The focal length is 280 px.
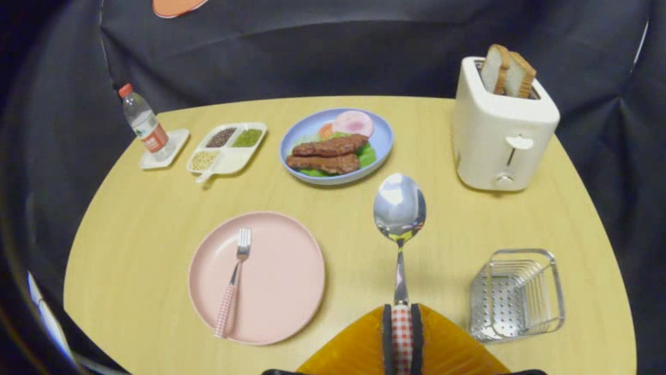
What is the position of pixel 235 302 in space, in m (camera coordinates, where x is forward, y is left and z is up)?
(0.318, 0.139, -0.166)

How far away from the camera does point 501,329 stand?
8.94 inches

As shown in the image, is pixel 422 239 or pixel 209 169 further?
pixel 209 169

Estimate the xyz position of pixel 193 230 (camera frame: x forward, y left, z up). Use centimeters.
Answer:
(42.5, 24.6, -8.0)

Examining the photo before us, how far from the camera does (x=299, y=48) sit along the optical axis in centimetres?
63.6

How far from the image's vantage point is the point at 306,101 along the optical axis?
649mm

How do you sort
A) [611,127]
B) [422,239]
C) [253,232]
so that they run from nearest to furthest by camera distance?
[422,239], [253,232], [611,127]

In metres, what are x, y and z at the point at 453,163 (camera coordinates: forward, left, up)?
(0.441, -0.205, 0.048)

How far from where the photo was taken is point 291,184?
46.8 centimetres

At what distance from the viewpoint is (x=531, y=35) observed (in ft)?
1.505

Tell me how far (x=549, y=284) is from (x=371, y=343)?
0.307 m

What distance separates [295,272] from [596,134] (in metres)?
0.945

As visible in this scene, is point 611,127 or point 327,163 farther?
point 611,127

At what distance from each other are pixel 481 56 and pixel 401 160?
418mm

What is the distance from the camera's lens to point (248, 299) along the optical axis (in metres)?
0.321

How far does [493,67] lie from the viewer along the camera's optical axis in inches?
12.94

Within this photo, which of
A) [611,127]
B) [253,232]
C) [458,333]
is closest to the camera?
[458,333]

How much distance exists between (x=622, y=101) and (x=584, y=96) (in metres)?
0.136

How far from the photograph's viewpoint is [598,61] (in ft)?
1.321

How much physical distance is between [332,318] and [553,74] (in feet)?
2.714

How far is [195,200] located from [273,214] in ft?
0.664

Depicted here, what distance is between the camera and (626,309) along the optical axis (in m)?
0.171
